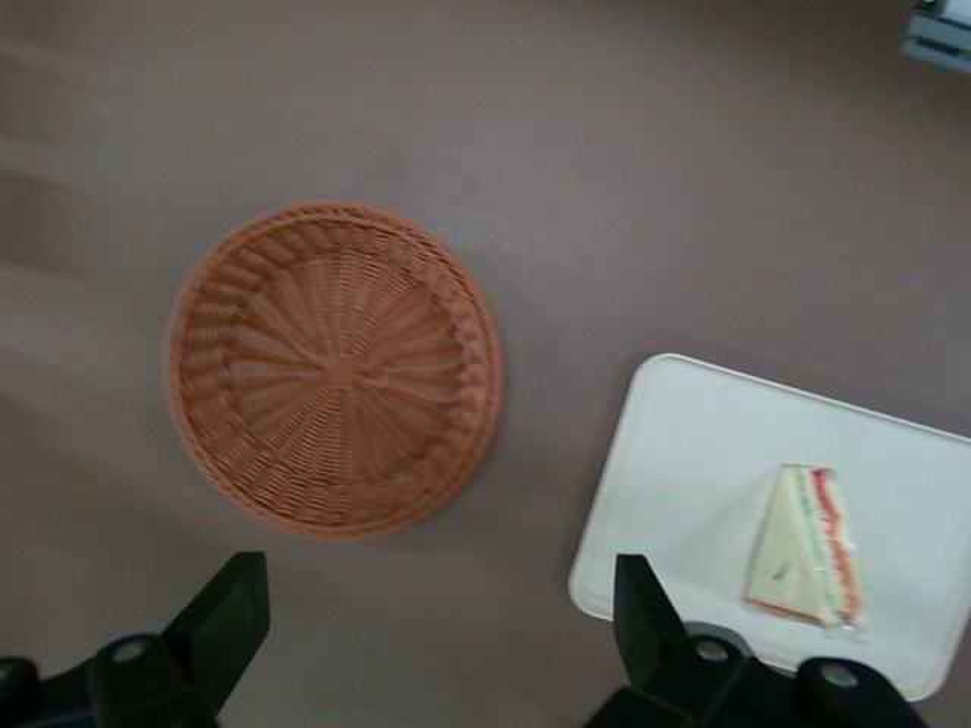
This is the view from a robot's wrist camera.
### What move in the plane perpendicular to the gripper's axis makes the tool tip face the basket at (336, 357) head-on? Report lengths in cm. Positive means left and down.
[12.7, -0.2]

